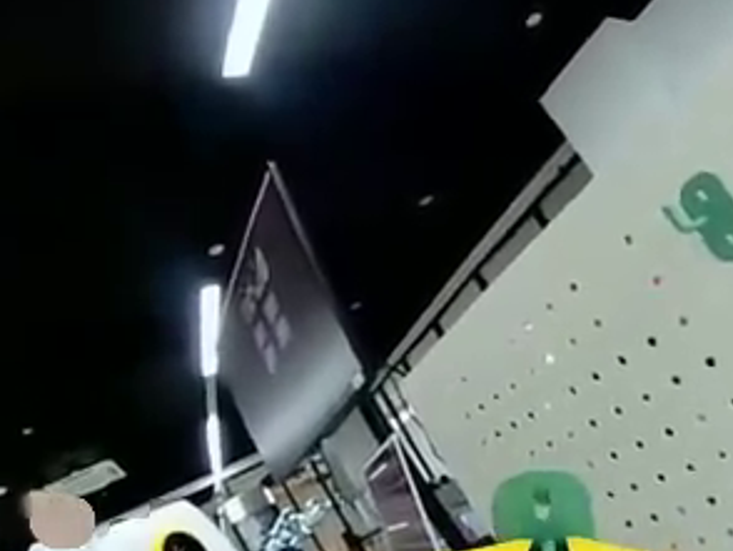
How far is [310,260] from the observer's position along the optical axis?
0.732 meters

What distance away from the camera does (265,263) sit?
866mm

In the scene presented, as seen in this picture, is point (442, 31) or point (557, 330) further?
point (442, 31)

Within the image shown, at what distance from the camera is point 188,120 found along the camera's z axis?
2383mm

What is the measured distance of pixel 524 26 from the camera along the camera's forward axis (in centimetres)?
250.4

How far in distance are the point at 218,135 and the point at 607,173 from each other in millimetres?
2546

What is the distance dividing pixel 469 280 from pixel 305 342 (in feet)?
13.541

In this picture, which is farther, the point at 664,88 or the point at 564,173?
the point at 564,173

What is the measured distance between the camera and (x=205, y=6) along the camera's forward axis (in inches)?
74.61

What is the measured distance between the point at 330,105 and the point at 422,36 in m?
0.588

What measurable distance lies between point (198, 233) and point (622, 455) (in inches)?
119.62

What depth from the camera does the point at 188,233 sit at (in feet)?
9.936

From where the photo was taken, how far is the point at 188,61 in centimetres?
209.7

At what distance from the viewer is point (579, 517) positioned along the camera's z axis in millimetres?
114

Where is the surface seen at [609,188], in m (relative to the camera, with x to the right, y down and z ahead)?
(0.125, -0.047, 0.252)

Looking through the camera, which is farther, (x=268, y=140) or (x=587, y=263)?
(x=268, y=140)

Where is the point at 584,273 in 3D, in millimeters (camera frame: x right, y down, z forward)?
(124, -2, 282)
